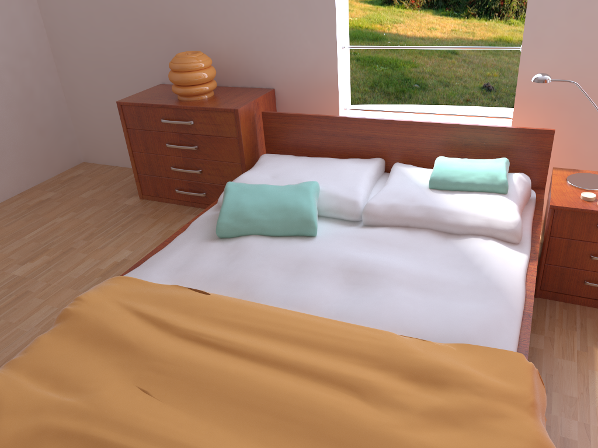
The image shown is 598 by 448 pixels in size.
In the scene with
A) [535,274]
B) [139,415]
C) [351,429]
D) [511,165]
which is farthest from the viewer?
[511,165]

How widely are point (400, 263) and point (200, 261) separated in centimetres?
74

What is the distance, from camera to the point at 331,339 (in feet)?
4.82

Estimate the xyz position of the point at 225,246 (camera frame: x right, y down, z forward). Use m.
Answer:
(-0.29, 0.09, 2.03)

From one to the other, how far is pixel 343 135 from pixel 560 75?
3.36ft

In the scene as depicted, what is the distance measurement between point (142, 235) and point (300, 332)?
5.23 ft

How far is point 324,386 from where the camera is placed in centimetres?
134

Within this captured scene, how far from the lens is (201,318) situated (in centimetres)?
161

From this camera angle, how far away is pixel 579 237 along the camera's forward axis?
6.34 ft

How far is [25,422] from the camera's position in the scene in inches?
51.4

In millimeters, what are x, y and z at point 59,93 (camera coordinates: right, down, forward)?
(-1689, -920, 3649)

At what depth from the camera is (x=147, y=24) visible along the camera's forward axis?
3121 millimetres

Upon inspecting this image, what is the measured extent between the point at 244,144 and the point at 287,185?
63 cm

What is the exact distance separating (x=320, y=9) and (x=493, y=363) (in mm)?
1988

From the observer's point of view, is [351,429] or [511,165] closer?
[351,429]

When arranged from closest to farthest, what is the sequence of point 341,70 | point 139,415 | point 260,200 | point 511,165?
point 139,415
point 260,200
point 511,165
point 341,70

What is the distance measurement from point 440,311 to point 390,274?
234 millimetres

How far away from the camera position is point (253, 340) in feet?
4.92

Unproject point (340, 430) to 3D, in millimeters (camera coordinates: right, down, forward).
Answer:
(97, 480, 1205)

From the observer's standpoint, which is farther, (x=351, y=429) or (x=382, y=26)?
(x=382, y=26)

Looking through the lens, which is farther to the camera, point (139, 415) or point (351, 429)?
point (139, 415)

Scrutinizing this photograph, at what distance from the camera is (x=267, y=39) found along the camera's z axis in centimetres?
284

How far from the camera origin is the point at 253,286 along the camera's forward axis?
179cm
